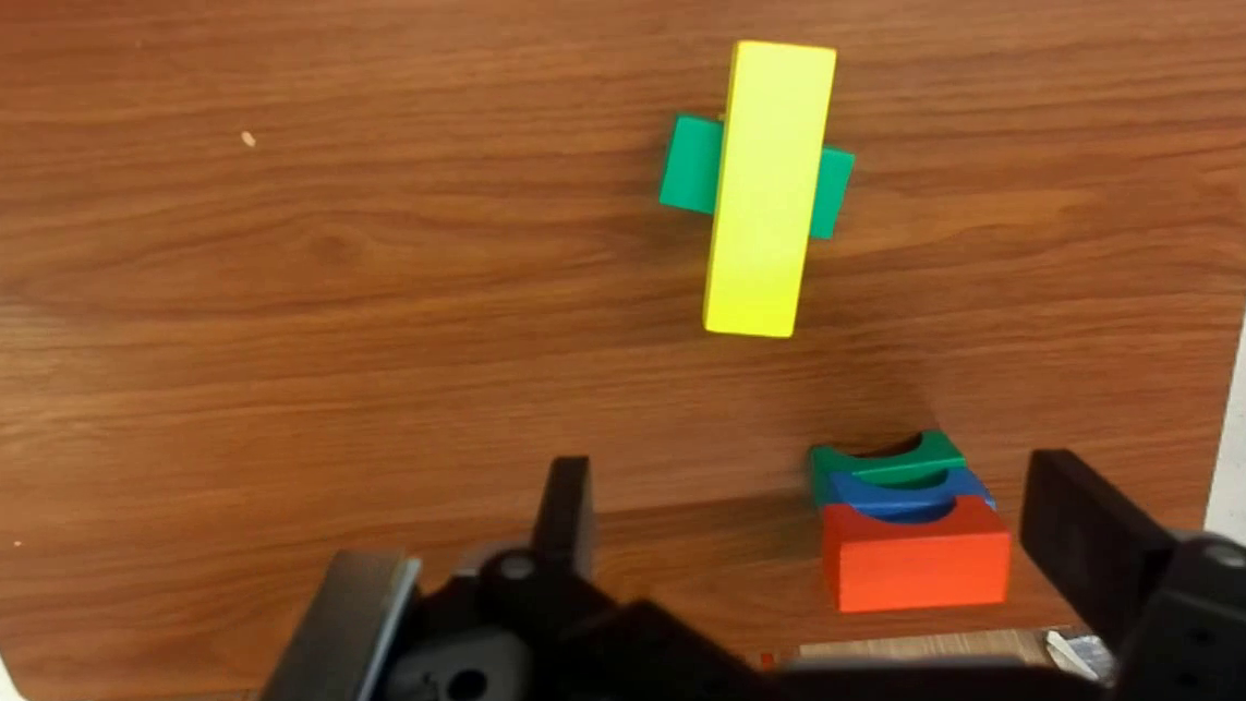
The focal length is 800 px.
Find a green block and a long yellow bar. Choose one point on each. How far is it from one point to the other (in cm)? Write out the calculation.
Green block: pixel (900, 470), depth ≈ 34.7 cm
Long yellow bar: pixel (779, 74), depth ≈ 24.4 cm
Gap in the image plane ≈ 14.6 cm
Depth gap = 34.7 − 24.4 = 10.3 cm
Distance = √(gap in the image plane² + depth gap²) = √(14.6² + 10.3²) = 17.9 cm
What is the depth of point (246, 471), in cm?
37.3
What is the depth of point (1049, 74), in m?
0.317
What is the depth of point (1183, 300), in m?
0.352
